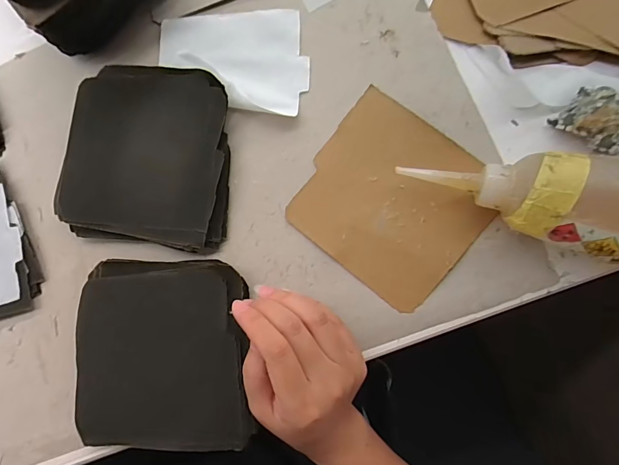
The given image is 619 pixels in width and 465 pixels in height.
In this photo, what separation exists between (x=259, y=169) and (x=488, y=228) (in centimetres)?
18.4

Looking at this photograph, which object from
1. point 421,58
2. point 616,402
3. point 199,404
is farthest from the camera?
point 616,402

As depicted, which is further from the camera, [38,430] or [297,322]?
[38,430]

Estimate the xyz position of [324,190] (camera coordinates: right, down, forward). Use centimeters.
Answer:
(1.1, -3.4, 31.1)

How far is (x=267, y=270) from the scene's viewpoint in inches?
12.20

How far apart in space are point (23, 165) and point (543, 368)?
76.1 cm

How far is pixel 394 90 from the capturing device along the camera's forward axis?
316mm

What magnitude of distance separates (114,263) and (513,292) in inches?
12.38

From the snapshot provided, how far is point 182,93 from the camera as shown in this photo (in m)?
0.31

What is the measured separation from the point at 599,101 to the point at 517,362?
557 mm

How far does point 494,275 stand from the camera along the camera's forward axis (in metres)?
0.29

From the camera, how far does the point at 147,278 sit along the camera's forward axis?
0.31m

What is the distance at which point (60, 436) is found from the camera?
11.85 inches

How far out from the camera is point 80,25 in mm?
311

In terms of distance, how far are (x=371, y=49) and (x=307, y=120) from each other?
7.8 centimetres

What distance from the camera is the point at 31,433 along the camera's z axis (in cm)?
30.4

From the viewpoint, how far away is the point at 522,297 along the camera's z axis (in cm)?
29.0

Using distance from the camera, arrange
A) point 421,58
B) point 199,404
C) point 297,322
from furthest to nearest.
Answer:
1. point 421,58
2. point 199,404
3. point 297,322

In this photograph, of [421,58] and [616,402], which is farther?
[616,402]

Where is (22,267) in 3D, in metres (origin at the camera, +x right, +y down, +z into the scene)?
(-0.256, 0.031, 0.321)

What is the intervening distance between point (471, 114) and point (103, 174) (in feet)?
1.00

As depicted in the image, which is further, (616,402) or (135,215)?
(616,402)

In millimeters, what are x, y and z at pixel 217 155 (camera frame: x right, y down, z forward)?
(-75, -62, 306)
